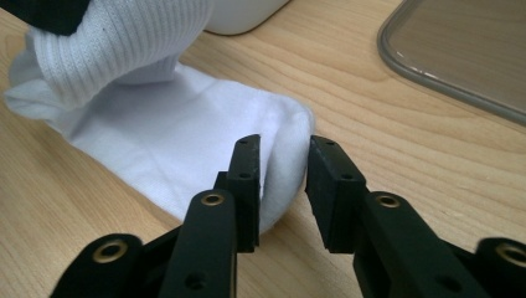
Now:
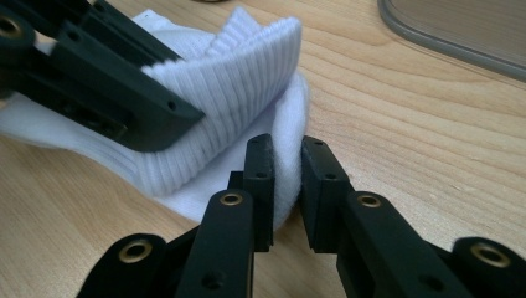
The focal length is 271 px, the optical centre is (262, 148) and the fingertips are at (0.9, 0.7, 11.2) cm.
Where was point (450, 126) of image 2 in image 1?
[441, 157]
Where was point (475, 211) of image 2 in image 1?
[462, 235]
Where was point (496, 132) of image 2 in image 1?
[481, 163]
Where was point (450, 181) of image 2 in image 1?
[441, 207]
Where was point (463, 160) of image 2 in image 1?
[452, 188]
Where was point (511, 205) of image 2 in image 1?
[494, 230]
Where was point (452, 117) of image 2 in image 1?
[442, 149]
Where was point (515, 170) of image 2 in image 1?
[497, 199]
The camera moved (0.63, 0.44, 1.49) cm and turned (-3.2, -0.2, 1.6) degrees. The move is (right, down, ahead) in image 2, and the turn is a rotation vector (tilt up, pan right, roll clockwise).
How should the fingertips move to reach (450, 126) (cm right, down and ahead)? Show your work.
In image 1: (441, 157)
Lens distortion: small, but the parallax is too slight for a reliable depth
Depth ≈ 12.2 cm
Right of the camera = (x - centre x) * depth / focal length = (450 - 262) * 12.2 / 271 = 8.5 cm
Down from the camera = (y - centre y) * depth / focal length = (126 - 148) * 12.2 / 271 = -1.0 cm
From the fingertips = (right, down, depth) - fingertips = (8.5, -1.0, 12.2) - (0.9, 0.7, 11.2) = (7.6, -1.7, 1.0) cm
Between the fingers? no
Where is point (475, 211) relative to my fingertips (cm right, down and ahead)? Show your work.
In image 1: (462, 235)
Lens distortion: small
Without the rotation = (462, 235) rotated by (3.2, 0.2, -1.6) degrees = (462, 213)
Disparity in x = 462 - 475 = -13 px
Pixels from centre = 462 - 262 = 200 px
Depth = (focal length * move right - pixels from centre * move ahead) / disparity = (271 * 0.63 - 200 * 1.49) / (-13) = (170.73 - 298) / (-13) = -127.27 / (-13) = 9.8 cm
Right of the camera = (x - centre x) * depth / focal length = (475 - 262) * 9.8 / 271 = 7.7 cm
Down from the camera = (y - centre y) * depth / focal length = (211 - 148) * 9.8 / 271 = 2.3 cm
From the fingertips = (right, down, depth) - fingertips = (7.7, 2.3, 9.8) - (0.9, 0.7, 11.2) = (6.8, 1.6, -1.4) cm
Between the fingers? no
